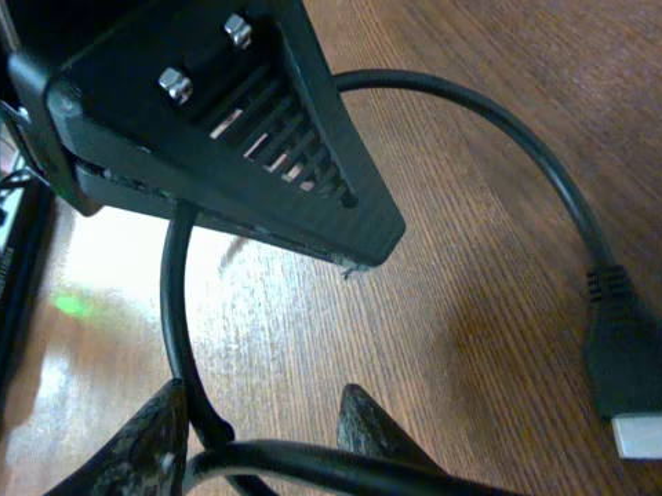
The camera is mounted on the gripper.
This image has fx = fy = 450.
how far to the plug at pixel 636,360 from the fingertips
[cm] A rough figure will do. 10 cm.
